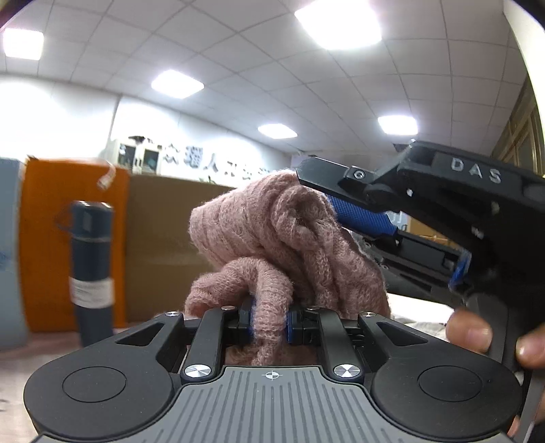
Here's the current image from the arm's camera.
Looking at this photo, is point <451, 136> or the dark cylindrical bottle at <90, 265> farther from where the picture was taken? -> point <451, 136>
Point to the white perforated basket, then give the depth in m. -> not found
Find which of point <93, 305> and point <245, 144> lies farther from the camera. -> point <245, 144>
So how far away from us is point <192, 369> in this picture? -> about 0.061 meters
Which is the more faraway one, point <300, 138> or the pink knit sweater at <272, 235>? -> point <300, 138>
